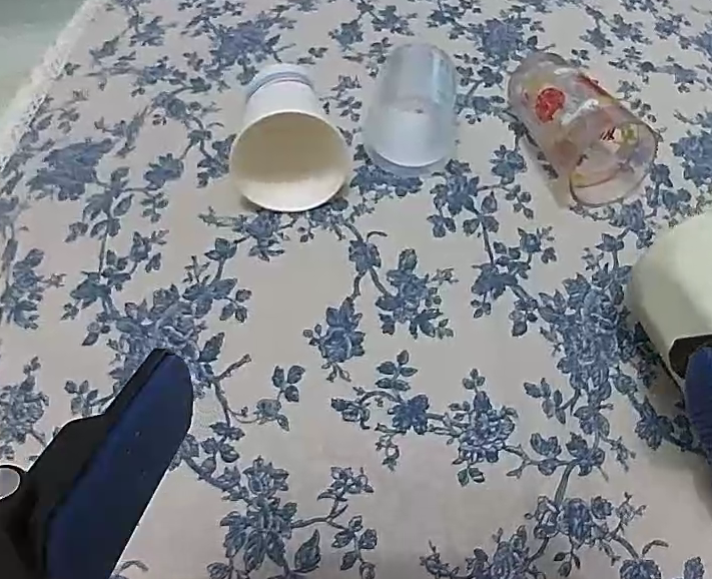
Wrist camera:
(1) At which pixel can you see a floral tablecloth, and how far away, in millimetres? Not visible? Then just say "missing".
Solution: column 423, row 399, 298 millimetres
(2) Could you tell me how far apart the white paper cup at column 287, row 151 and point column 37, row 233 really are, in millimetres? Not visible? Then just say "missing".
Solution: About 179 millimetres.
